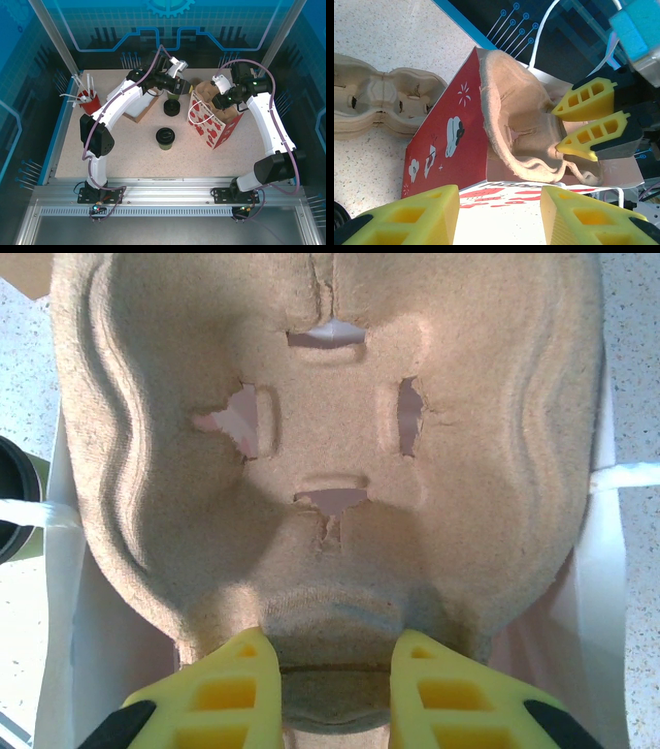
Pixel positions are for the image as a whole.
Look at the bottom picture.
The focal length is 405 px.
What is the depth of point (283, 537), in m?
0.107
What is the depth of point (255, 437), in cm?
11.8
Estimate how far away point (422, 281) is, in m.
0.087
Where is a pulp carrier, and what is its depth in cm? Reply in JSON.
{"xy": [330, 420], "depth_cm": 11.7}
